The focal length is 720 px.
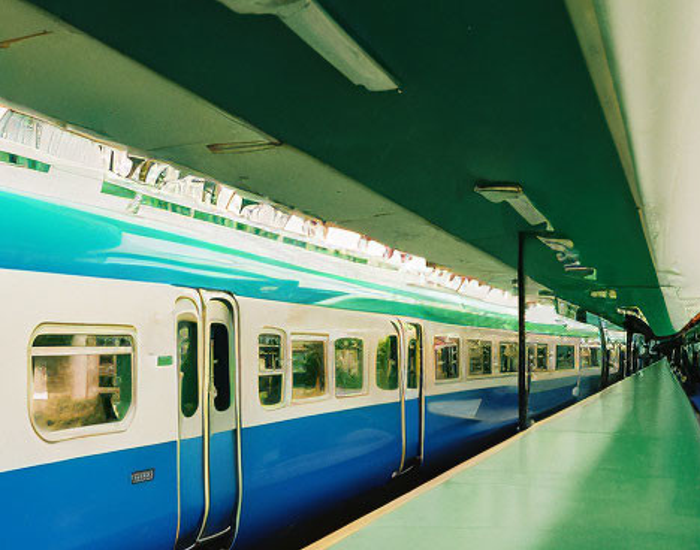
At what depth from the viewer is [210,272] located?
479 cm

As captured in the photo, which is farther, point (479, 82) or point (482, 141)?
point (482, 141)

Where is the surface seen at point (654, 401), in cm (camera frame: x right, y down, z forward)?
(486, 201, 1117)

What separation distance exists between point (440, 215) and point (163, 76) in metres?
3.36

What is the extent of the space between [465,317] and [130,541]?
6614 millimetres

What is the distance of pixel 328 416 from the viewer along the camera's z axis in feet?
19.9

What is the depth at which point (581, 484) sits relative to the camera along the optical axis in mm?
4181

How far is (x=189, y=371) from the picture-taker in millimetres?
4592

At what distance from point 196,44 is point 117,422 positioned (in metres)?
2.23

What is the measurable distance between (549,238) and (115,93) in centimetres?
485

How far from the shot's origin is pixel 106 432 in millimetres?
3897

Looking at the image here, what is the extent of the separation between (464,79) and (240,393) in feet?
9.41

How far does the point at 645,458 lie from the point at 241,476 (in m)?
2.95

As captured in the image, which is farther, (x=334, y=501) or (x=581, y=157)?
(x=334, y=501)

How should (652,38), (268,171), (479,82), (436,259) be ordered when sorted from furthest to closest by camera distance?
(436,259) → (268,171) → (479,82) → (652,38)

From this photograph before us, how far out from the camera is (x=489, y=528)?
10.4ft

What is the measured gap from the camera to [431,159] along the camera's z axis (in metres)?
4.11

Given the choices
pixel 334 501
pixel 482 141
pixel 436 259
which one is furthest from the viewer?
pixel 436 259

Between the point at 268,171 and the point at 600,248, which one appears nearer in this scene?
the point at 268,171

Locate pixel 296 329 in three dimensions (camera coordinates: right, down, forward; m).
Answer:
(-0.40, 0.42, 5.72)

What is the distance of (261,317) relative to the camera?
5.27m

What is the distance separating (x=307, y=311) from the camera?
5.89m

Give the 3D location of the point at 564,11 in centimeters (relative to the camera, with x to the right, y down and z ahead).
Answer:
(65, -80, 210)
